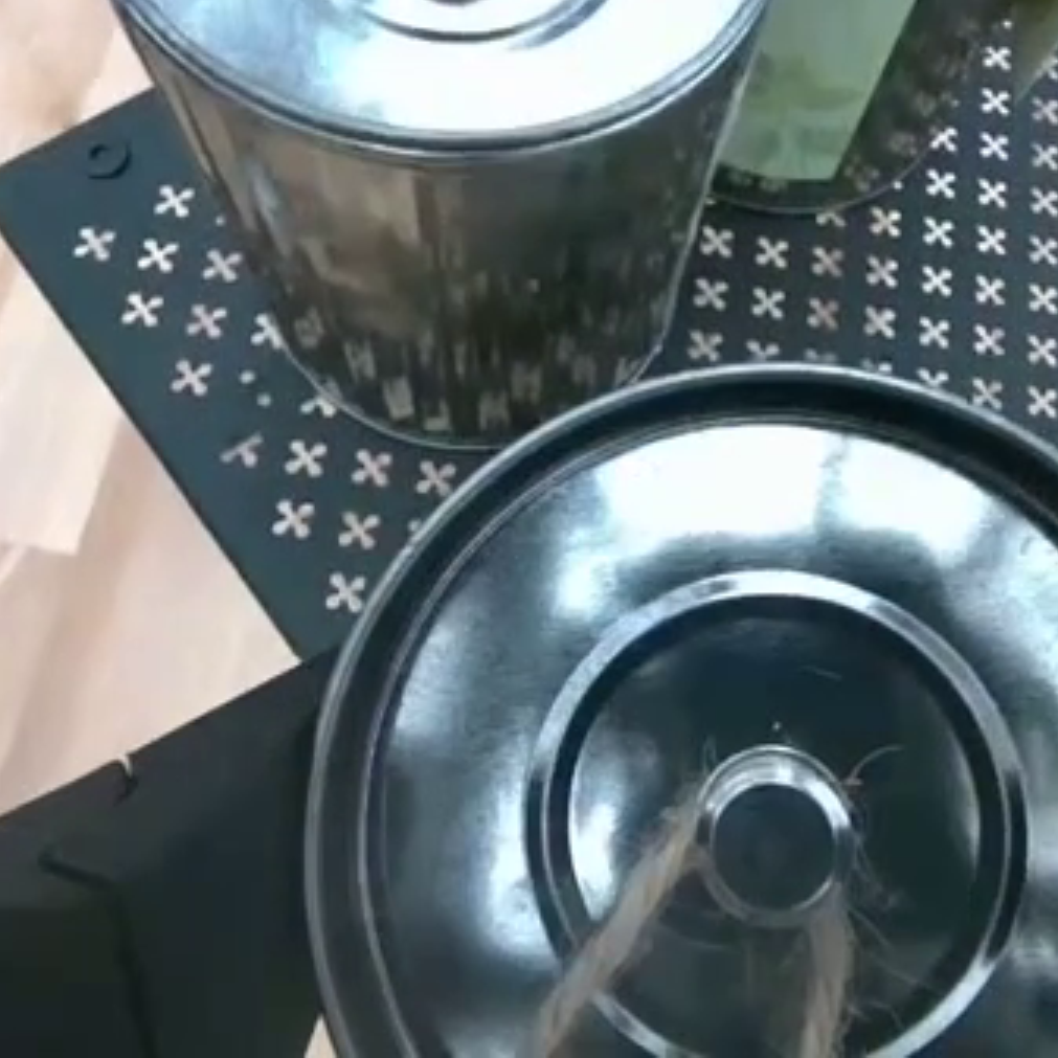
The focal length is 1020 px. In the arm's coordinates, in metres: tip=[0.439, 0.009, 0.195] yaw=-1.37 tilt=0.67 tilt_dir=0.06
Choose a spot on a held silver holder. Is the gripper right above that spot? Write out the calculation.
Held silver holder: pixel (792, 777)
Spot straight below the gripper: (756, 674)
Gap right in the picture ≈ -0.001 m
Gap up in the picture ≈ -0.012 m
Picture right, in the arm's axes = (cos(yaw), sin(yaw)) = (cos(-1.37), sin(-1.37)) = (0.199, -0.980)
Picture up, in the arm's axes = (-sin(yaw), cos(yaw)) = (0.980, 0.199)
Move = gap right × picture right + gap up × picture up = -0.001 × (0.199, -0.980) + (-0.012) × (0.980, 0.199) = (-0.012, -0.001) m
Target = tip + move = (0.439, 0.009) + (-0.012, -0.001) = (0.427, 0.008) m
Length of the move = √((-0.012)² + (-0.001)²) = 0.012 m
Lined up (within 0.02 m)? 0.012 < 0.02, so yes
